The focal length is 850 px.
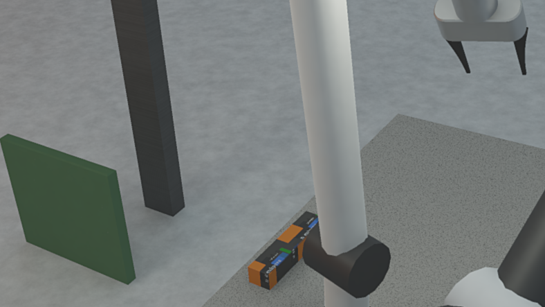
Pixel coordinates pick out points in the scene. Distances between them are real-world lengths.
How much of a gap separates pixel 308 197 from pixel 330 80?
5.629 ft

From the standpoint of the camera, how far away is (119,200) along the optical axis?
2267 mm

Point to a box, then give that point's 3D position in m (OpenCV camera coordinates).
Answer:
[281, 253], at (0.016, 0.171, 1.454)

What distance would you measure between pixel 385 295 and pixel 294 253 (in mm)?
174

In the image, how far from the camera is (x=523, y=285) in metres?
0.944

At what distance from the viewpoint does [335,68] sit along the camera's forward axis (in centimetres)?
101.3

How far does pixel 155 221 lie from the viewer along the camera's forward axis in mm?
2654

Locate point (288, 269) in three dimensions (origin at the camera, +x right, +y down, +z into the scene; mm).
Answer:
(28, 200, 1463)

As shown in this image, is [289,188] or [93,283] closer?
[93,283]

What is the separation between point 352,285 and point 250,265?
0.292m

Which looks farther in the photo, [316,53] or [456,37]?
[456,37]

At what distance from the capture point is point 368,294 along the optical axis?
1.215 metres

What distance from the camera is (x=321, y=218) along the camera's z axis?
1.164 m

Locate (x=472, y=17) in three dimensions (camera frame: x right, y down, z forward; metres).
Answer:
(0.269, -0.182, 1.138)

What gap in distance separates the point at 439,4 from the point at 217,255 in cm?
145.3

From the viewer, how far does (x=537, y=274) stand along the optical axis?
949 mm

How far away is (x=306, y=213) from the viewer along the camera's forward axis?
60.95 inches
